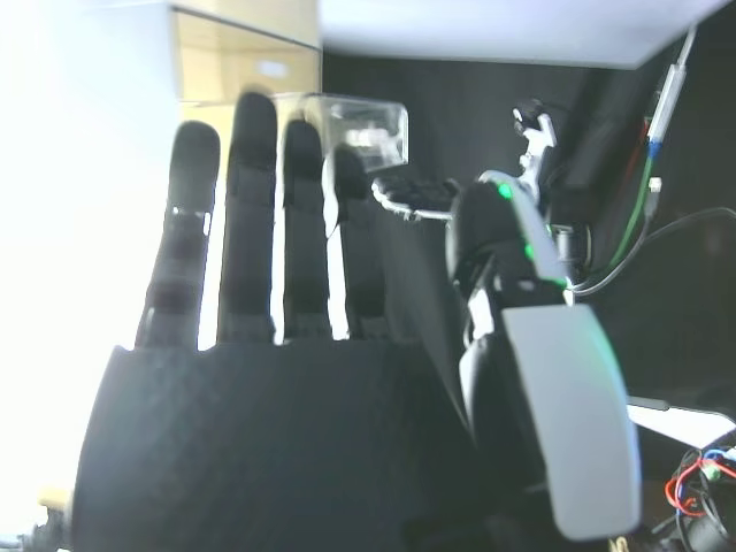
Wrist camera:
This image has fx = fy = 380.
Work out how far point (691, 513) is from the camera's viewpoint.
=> I'd say 35.8cm.
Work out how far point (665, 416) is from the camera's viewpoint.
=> I'd say 54.0cm.
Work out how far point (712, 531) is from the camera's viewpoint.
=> I'd say 33.8cm.
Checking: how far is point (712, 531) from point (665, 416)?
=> 23.2cm or so.
